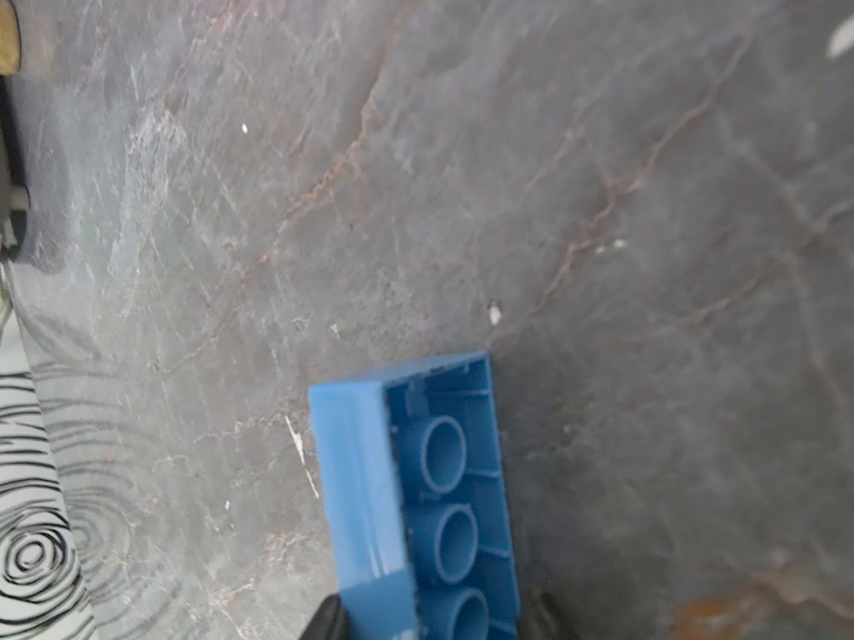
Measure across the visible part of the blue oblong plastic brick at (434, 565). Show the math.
Physical size ≈ 3.4 cm
Endpoints: (338, 578), (514, 556)
Size in the image = √((514 − 338)² + (578 − 556)²) = 177 px
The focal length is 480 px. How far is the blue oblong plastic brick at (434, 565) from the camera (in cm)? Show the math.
Distance = focal length × physical size ÷ size in the image = 480 × 3.4 ÷ 177 = 9.2 cm
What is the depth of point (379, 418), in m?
0.08
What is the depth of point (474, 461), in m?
0.10
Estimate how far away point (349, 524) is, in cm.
8.4
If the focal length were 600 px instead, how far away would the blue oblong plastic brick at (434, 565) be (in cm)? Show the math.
Distance = focal length × physical size ÷ size in the image = 600 × 3.4 ÷ 177 = 11.5 cm
